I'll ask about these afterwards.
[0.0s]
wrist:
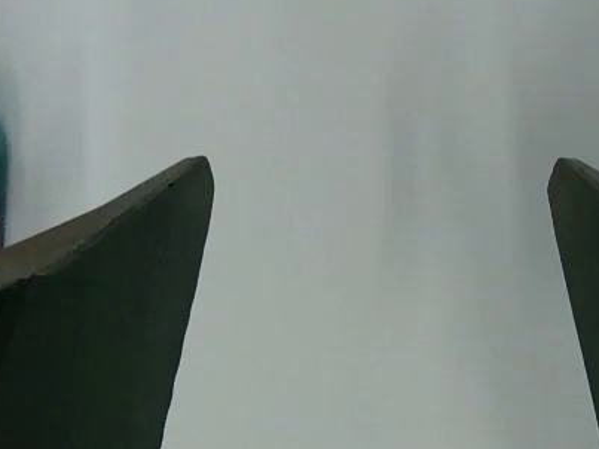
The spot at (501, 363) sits 27.1 centimeters from the camera.
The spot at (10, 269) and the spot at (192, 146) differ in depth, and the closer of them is the spot at (10, 269).
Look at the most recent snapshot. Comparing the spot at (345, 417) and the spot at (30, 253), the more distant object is the spot at (345, 417).
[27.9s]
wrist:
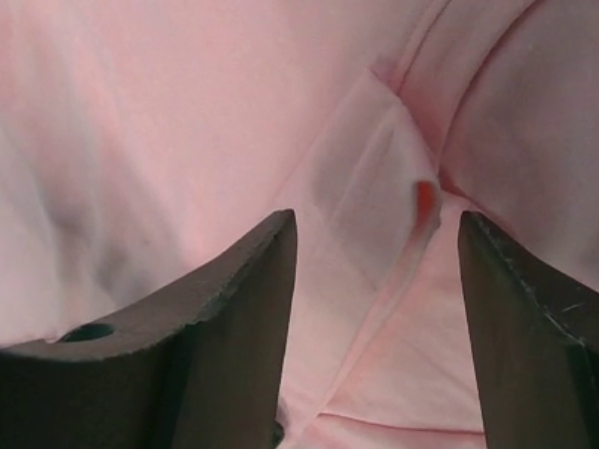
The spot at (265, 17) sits 16.0 centimeters from the camera.
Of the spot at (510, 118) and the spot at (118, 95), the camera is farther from the spot at (118, 95).
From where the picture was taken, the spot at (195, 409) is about 7.8 centimeters away.
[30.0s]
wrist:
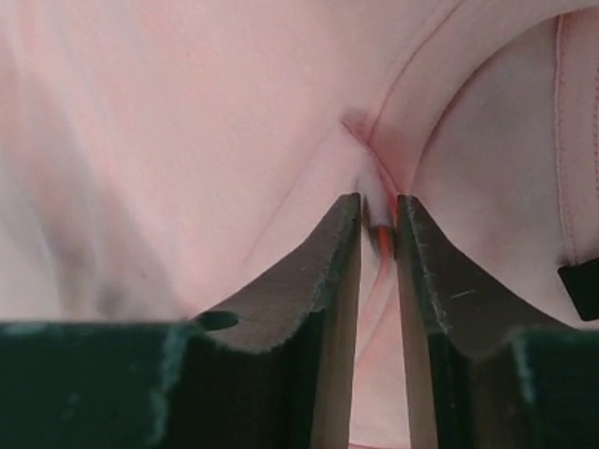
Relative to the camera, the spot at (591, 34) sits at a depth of 10.9 centimeters.
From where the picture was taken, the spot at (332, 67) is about 15.8 centimeters away.
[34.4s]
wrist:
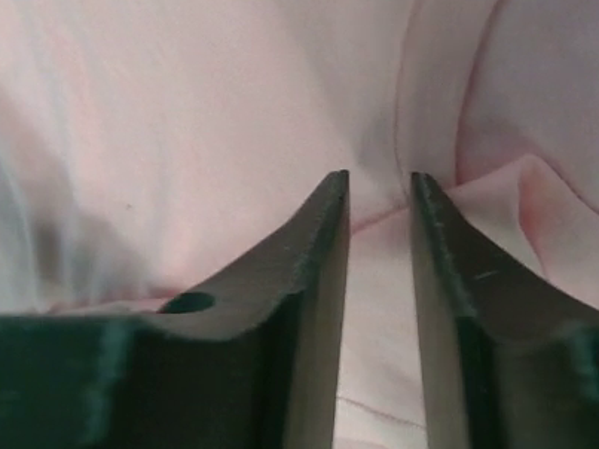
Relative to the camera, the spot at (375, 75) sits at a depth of 13.6 centimeters.
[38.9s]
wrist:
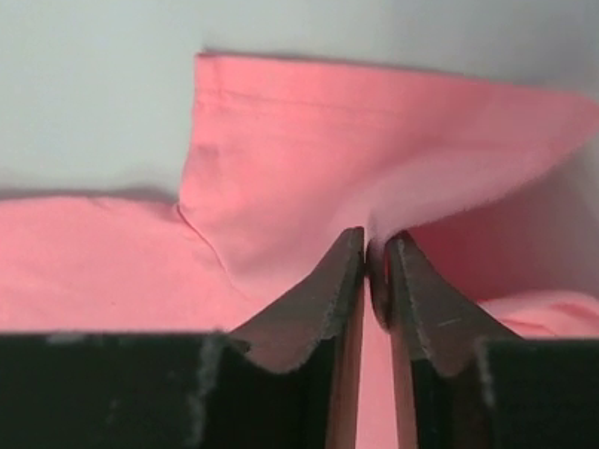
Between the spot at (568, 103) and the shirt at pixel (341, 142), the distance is 8.5 centimeters.
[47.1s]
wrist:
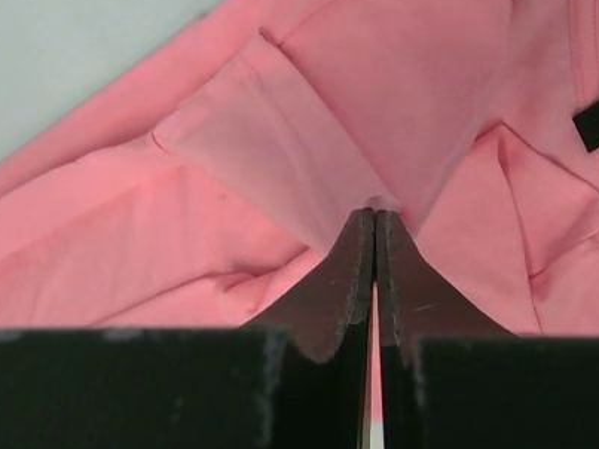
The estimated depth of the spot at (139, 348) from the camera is 4.1 centimeters.
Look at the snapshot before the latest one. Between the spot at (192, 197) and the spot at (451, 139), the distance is 12.6 centimeters.
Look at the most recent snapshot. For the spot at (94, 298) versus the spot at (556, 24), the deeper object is the spot at (94, 298).
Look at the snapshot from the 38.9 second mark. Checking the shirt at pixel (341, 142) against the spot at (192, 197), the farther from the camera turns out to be the spot at (192, 197).
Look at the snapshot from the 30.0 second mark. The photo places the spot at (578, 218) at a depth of 13.0 centimeters.
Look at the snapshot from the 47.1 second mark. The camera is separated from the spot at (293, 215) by 31.4 centimeters.
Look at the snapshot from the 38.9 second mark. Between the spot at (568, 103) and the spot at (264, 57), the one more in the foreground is the spot at (568, 103).
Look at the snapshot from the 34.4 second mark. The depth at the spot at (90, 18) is 18.8 centimeters.
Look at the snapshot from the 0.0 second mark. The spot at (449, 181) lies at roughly 29.4 centimeters from the camera.
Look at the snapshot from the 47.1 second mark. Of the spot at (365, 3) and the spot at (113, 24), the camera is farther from the spot at (113, 24).
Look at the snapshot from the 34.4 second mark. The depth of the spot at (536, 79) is 11.4 centimeters.
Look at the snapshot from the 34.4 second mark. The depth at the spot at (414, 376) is 18.0 centimeters.
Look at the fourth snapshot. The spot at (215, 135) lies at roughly 18.2 centimeters from the camera.
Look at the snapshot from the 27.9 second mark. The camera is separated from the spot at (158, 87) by 20.4 centimeters.
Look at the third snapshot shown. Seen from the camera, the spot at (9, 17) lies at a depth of 24.6 centimeters.
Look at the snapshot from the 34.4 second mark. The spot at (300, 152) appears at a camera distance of 16.4 centimeters.
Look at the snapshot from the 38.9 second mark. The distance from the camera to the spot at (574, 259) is 18.9 centimeters.
